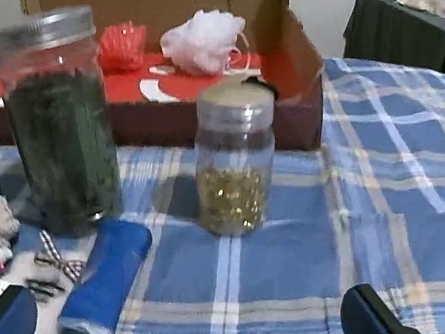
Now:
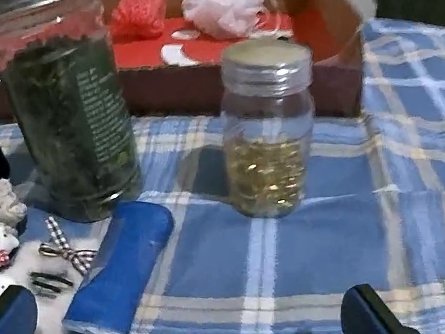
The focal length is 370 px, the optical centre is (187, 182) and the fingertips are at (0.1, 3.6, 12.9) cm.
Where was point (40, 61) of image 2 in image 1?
[42, 94]
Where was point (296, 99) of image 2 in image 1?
[260, 136]
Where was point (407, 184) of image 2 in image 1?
[358, 209]
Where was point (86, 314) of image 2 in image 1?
[79, 312]
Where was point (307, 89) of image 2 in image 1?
[269, 127]
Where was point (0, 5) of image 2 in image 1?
[13, 42]
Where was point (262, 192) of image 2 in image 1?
[229, 214]
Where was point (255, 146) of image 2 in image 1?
[224, 175]
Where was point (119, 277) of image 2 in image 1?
[106, 284]
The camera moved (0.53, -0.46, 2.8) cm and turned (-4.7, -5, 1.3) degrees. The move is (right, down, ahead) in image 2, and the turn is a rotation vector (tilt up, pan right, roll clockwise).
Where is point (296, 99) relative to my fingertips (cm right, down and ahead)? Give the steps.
In image 1: (260, 136)
Lens distortion: small
With the camera's turn undone = (260, 136) rotated by (4.7, 5, -1.3) degrees = (294, 101)
Shift in x = 294 - 296 = -2 px, too small to triangulate
Depth by eye ≈ 15.1 cm
Right of the camera ≈ 4.7 cm
Down from the camera ≈ -3.5 cm
From the fingertips = (right, down, depth) - fingertips = (4.7, -3.5, 15.1) - (0.1, 3.6, 12.9) = (4.6, -7.1, 2.2) cm
Between the fingers? no
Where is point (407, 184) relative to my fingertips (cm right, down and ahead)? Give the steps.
In image 1: (358, 209)
Lens distortion: too large to triangulate
Depth by eye ≈ 18.1 cm
Right of the camera ≈ 12.3 cm
Down from the camera ≈ 0.1 cm
From the fingertips = (right, down, depth) - fingertips = (12.3, 0.1, 18.1) - (0.1, 3.6, 12.9) = (12.2, -3.5, 5.2) cm
Between the fingers? no
